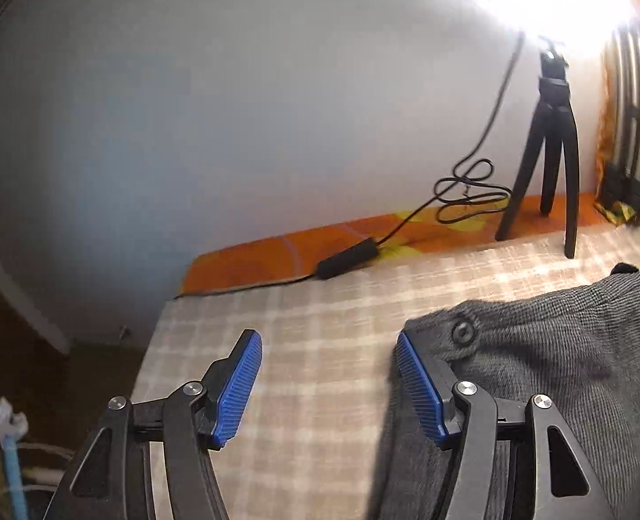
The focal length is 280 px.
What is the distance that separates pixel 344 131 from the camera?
24.5 centimetres

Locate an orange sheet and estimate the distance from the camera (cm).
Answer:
(289, 253), 34.0 cm

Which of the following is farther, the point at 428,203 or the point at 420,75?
the point at 428,203

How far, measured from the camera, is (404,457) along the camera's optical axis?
135mm

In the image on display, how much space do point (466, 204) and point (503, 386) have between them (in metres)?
0.24

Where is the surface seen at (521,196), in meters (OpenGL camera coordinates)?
(0.206, 0.067, -0.221)

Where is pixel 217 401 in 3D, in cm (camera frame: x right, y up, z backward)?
(-3.0, -4.1, -6.9)

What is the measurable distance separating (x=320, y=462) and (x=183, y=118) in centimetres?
34.6

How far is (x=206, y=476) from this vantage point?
0.04 meters

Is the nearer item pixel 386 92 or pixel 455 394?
pixel 455 394

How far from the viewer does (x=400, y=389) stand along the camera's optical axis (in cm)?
17.8

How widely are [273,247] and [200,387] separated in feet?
0.96

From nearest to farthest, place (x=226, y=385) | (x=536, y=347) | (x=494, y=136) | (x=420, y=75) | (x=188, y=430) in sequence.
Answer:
(x=188, y=430)
(x=226, y=385)
(x=536, y=347)
(x=420, y=75)
(x=494, y=136)

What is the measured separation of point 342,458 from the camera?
0.16 metres

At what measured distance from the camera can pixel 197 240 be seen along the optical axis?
37.4 cm

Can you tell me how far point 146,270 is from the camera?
0.43 m

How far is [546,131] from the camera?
16.4cm

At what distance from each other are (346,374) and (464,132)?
0.839 ft
